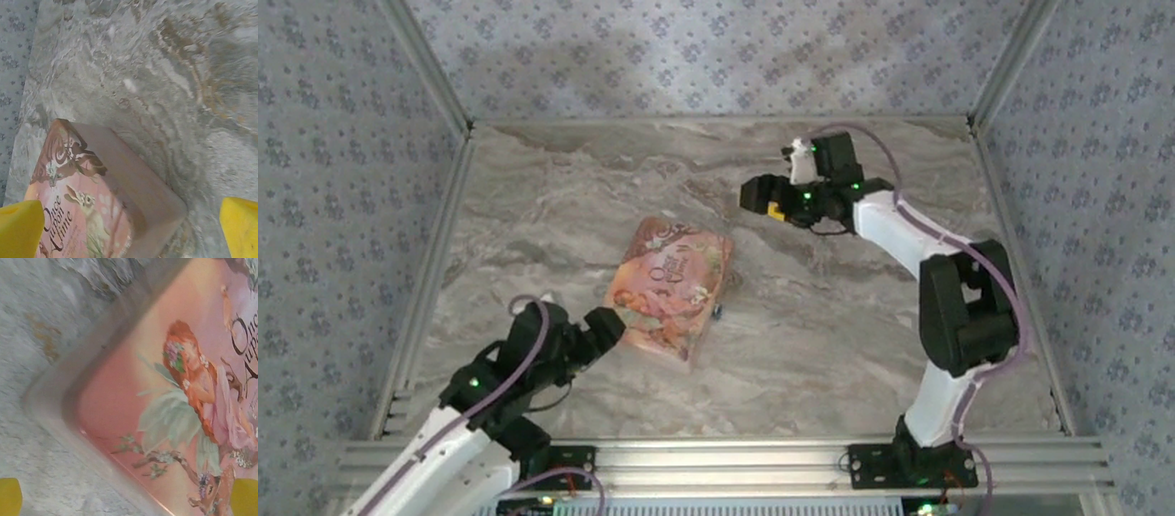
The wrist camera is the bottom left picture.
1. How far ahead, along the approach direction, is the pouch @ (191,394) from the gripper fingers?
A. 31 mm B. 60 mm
B.
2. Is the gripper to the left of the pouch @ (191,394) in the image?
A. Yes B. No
A.
